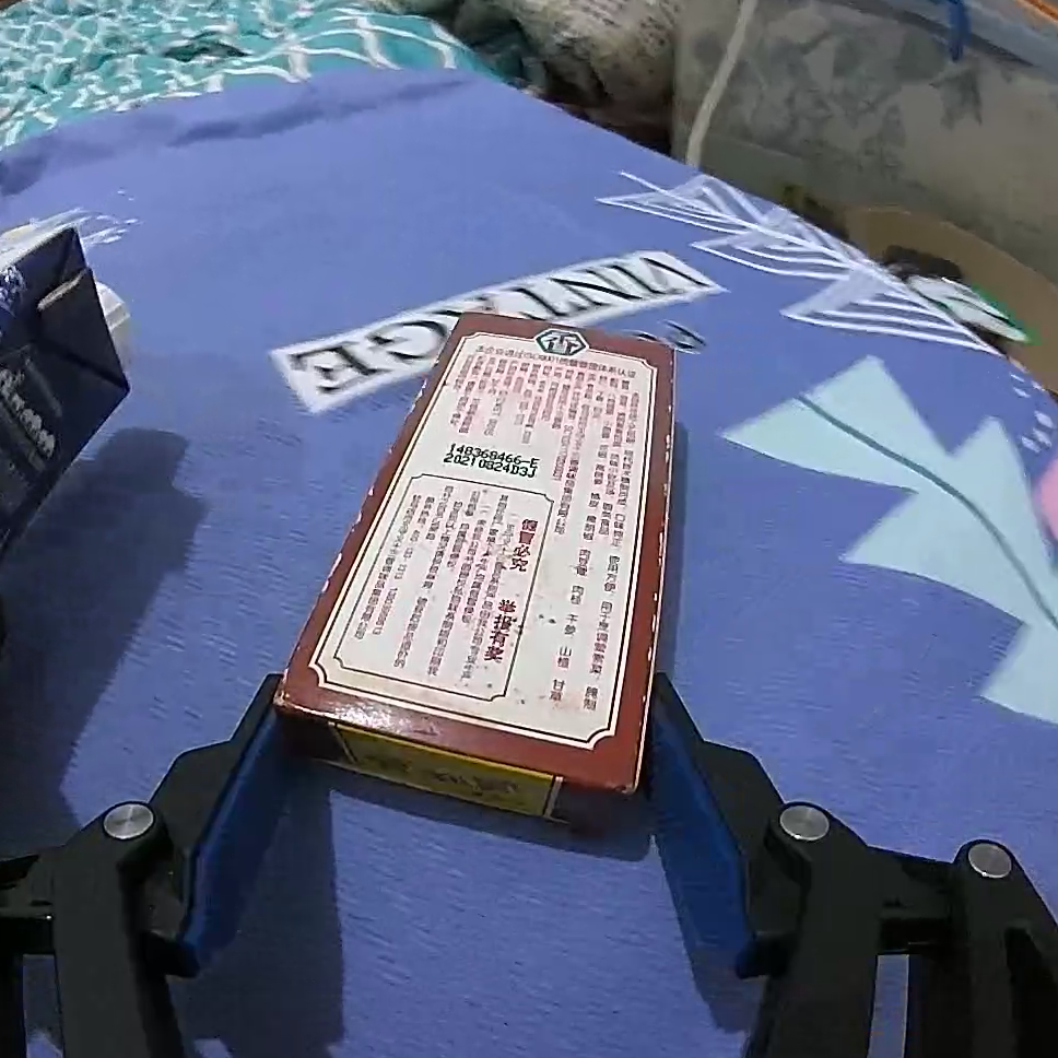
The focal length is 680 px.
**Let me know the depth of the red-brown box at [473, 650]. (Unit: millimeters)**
Approx. 104 mm

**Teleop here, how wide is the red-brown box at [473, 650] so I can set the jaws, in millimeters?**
Approx. 55 mm

